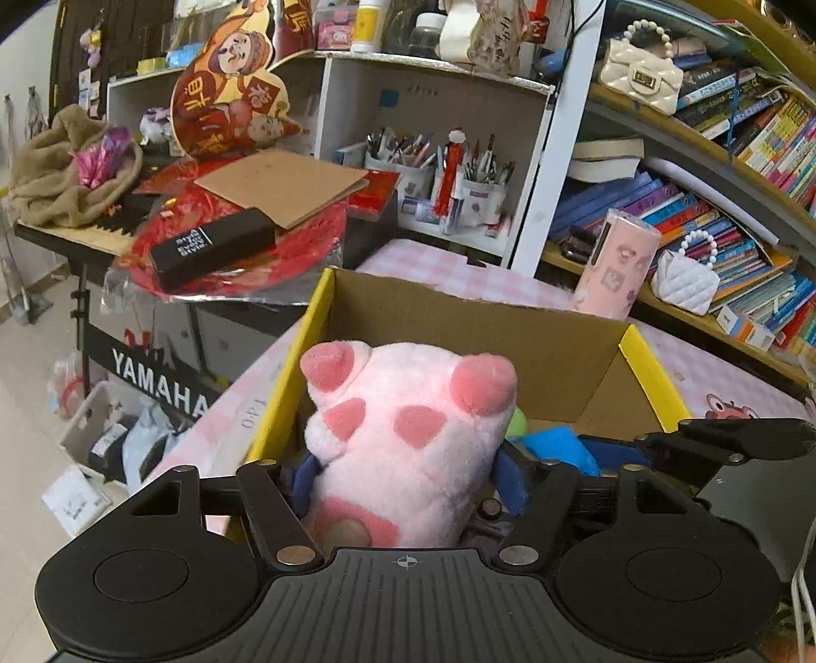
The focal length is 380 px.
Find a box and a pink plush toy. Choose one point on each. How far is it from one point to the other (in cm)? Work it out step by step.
Box: pixel (590, 374), depth ≈ 29.8 cm
Pink plush toy: pixel (406, 429), depth ≈ 11.1 cm
Offset in the image plane ≈ 15.5 cm
Depth offset = 29.8 − 11.1 = 18.7 cm
Total distance = √(offset in the image plane² + depth offset²) = √(15.5² + 18.7²) = 24.3 cm
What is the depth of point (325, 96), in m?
0.575
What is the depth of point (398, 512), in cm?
9.9
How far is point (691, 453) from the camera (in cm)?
13.6
